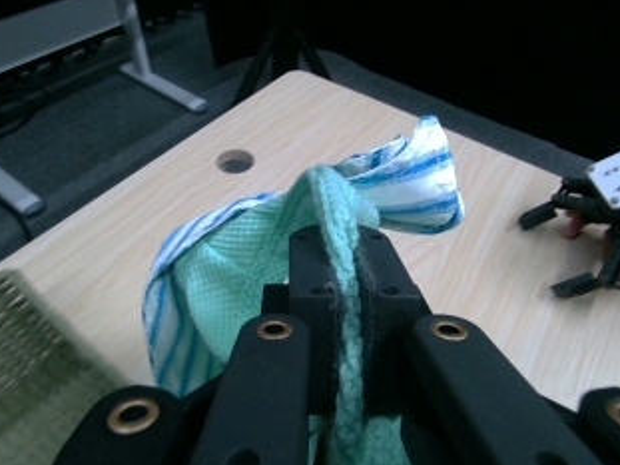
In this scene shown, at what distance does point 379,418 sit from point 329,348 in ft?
0.059

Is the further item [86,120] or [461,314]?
[86,120]

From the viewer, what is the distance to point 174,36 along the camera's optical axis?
2128 millimetres

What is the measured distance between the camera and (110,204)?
0.507 metres

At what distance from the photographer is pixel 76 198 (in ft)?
4.581

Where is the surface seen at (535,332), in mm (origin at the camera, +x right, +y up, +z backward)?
(223, -99, -433)

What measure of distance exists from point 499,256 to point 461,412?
18.90 inches

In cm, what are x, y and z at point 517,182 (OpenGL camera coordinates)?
(27.4, 6.6, -57.8)

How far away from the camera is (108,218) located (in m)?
0.492

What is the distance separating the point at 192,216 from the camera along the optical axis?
0.502 metres

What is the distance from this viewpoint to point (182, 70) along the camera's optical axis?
1.925m

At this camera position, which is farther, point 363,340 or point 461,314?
point 461,314

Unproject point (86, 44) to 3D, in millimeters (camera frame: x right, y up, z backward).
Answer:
(-1044, 877, -1967)

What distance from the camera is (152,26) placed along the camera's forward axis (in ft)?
7.063

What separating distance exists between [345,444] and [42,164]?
67.87 inches

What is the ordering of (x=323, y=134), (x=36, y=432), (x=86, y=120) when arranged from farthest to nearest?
(x=86, y=120) > (x=323, y=134) > (x=36, y=432)

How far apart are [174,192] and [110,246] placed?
4.05 inches

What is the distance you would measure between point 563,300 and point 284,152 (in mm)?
374

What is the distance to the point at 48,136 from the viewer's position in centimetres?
159.2

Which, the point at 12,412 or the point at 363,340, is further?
the point at 12,412

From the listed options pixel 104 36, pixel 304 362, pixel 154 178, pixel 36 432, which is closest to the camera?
pixel 304 362

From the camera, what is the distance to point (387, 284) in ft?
0.268

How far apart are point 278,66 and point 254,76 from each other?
0.173 meters
